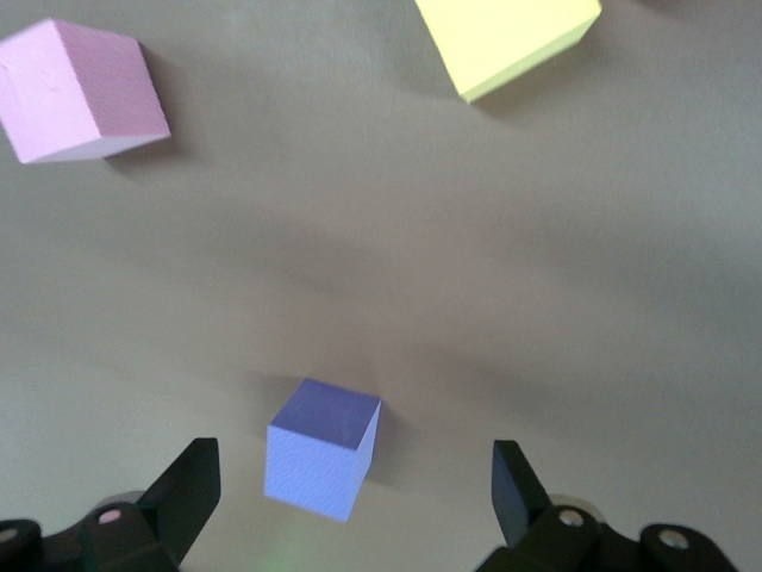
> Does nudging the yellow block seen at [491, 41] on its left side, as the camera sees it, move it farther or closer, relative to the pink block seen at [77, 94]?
Farther
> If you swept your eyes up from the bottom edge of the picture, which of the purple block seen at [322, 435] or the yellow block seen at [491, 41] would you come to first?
The purple block
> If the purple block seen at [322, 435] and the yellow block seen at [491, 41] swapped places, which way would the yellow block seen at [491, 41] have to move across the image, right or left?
Left
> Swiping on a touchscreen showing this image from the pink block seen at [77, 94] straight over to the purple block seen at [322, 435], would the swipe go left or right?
Right
